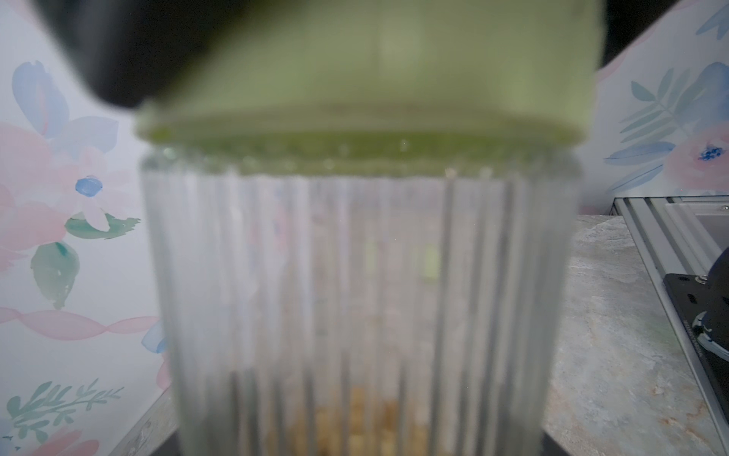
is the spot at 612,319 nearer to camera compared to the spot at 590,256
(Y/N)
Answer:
Y
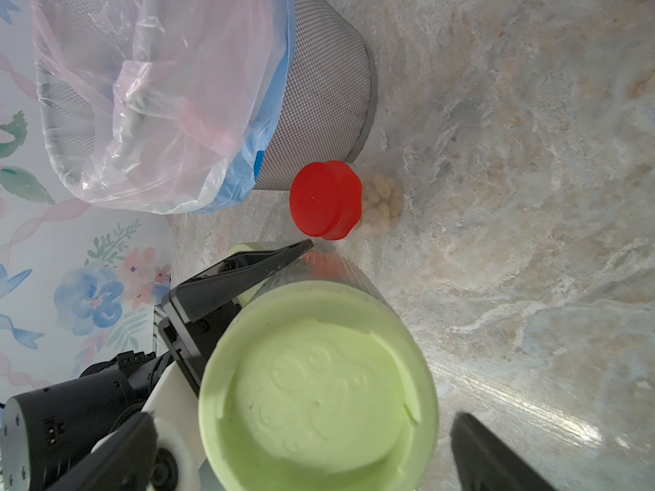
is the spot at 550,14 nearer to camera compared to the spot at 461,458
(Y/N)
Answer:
N
